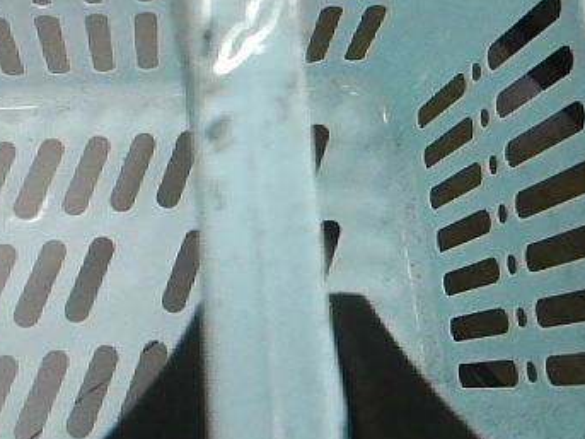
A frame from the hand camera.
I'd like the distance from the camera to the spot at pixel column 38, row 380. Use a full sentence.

The estimated depth of the spot at pixel column 38, row 380 from the camera is 31.6 cm.

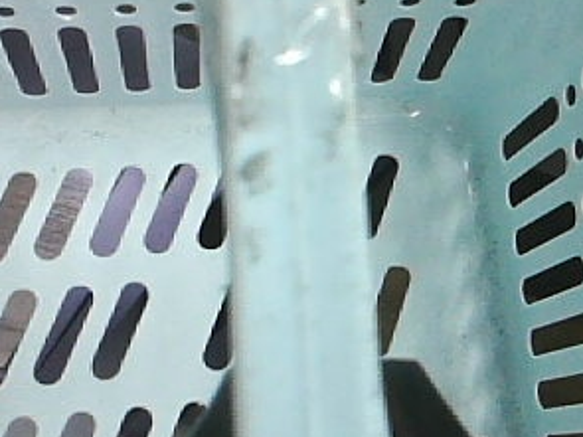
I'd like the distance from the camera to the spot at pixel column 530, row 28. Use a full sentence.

The estimated depth of the spot at pixel column 530, row 28 from the camera is 27.6 cm.

